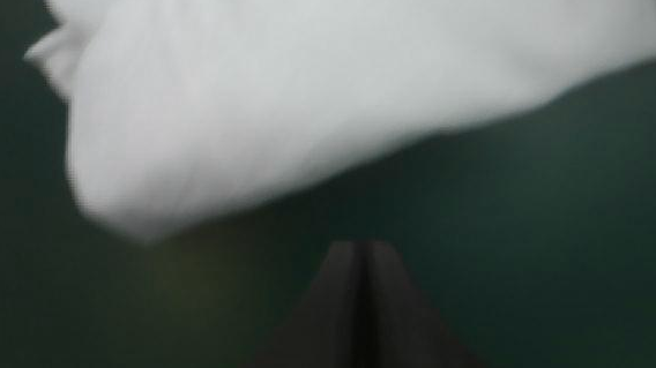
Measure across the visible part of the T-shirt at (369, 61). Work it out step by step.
True size ~ 23.3 cm
Opposite edges: (35, 61), (638, 61)
Size in pixels = 638 - 35 = 603 px
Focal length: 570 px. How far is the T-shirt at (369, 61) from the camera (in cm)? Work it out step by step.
Depth = focal length * true size / size in pixels = 570 * 23.3 / 603 = 22.0 cm
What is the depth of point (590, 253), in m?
0.226
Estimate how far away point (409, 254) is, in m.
0.231
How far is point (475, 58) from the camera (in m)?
0.218
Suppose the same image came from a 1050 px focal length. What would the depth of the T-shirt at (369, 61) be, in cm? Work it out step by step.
Depth = focal length * true size / size in pixels = 1050 * 23.3 / 603 = 40.6 cm
